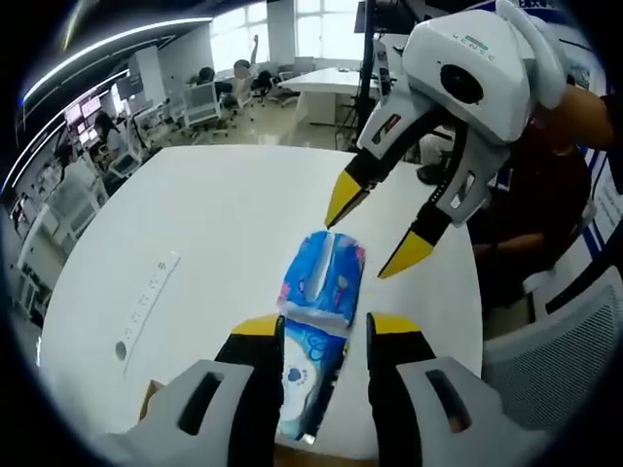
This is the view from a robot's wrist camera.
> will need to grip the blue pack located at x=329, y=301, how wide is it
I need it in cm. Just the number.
10.0
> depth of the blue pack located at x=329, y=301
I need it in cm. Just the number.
23.8
